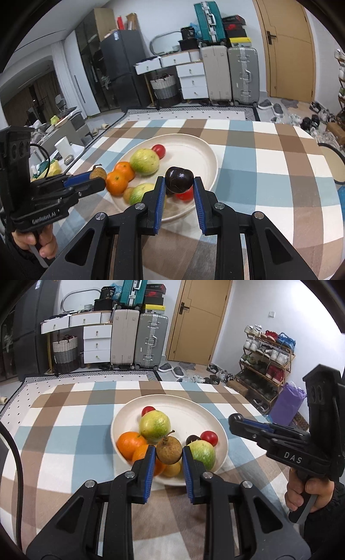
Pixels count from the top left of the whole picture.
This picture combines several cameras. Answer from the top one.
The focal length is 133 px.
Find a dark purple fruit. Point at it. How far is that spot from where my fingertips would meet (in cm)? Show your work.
Where the fingertips would meet: at (179, 185), depth ~ 12.9 cm
Dark purple fruit: at (179, 179), depth ~ 11.4 cm
Ahead = object depth - fingertip depth = 11.4 - 12.9 = -1.5 cm
Right of the fingertips ~ -0.1 cm
Down from the fingertips ~ -1.0 cm
Straight-line distance = sqrt(ahead**2 + right**2 + down**2) = sqrt((-1.5)**2 + (-0.1)**2 + (-1.0)**2) = 1.8 cm
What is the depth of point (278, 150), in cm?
21.8
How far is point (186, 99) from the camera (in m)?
1.767
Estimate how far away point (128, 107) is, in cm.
212.2
